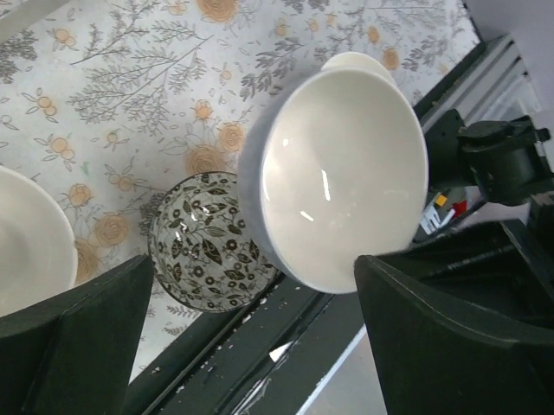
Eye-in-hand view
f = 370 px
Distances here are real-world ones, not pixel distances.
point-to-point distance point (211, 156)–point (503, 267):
0.266 m
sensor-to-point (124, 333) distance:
0.115 m
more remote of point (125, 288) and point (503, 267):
point (503, 267)
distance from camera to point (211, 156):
0.367 m
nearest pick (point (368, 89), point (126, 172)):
point (368, 89)
